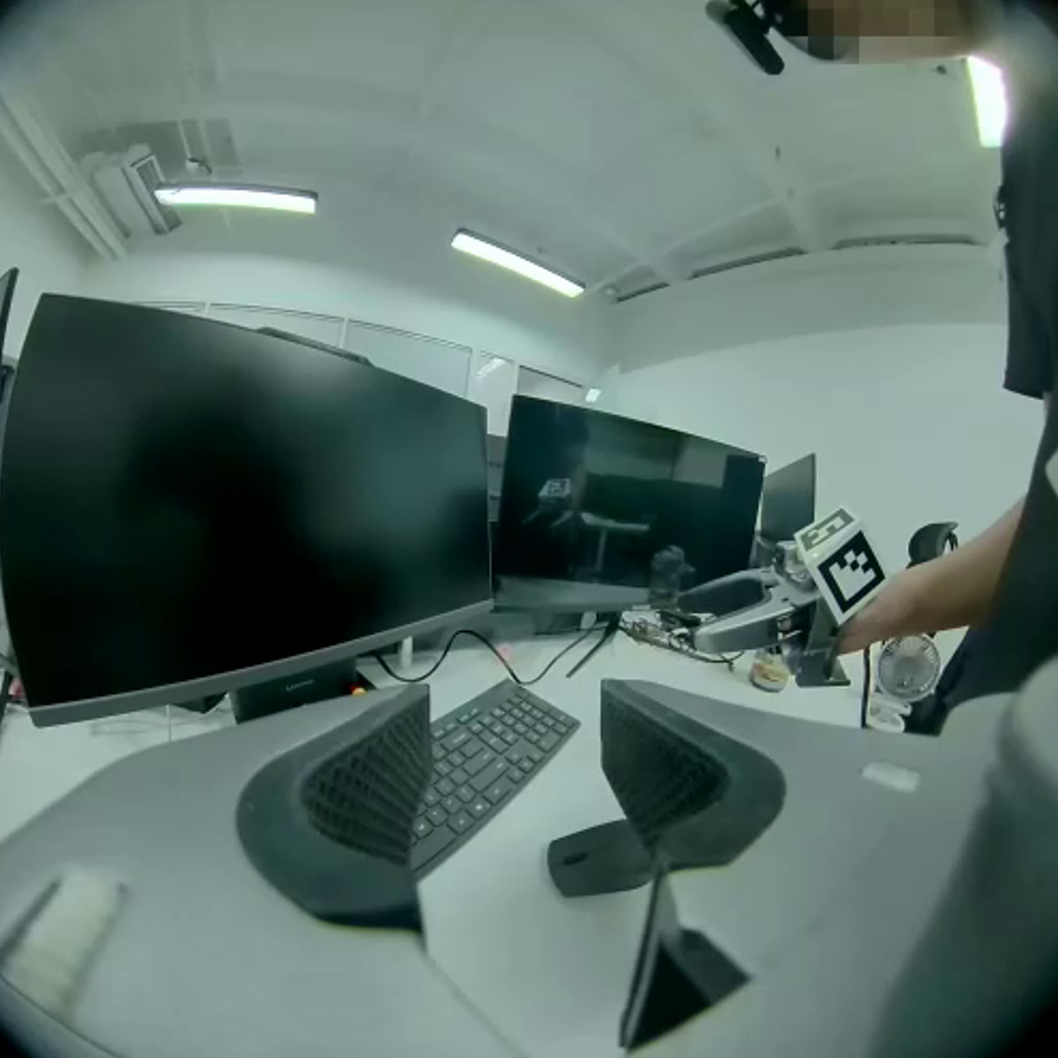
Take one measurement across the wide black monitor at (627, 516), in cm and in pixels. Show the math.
True size: about 35.8 cm
Edge pixels: (616, 609), (640, 422)
Size in pixels = sqrt((640 - 616)^2 + (609 - 422)^2) = 189 px
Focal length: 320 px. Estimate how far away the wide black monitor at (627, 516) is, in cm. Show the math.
Depth = focal length * true size / size in pixels = 320 * 35.8 / 189 = 60.6 cm
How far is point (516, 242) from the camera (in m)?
2.674
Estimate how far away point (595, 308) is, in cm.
353.1
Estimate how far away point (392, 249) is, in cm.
231.0
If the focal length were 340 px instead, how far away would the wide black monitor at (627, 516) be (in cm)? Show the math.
Depth = focal length * true size / size in pixels = 340 * 35.8 / 189 = 64.4 cm
